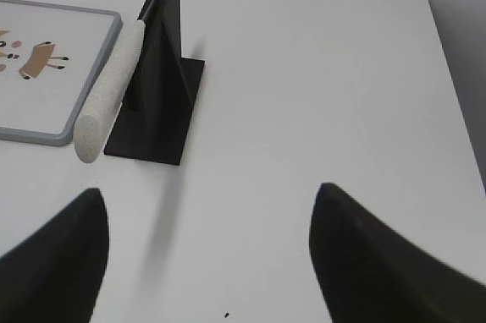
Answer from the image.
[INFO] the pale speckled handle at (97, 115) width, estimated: 2.0 cm
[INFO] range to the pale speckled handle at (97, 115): 25.8 cm
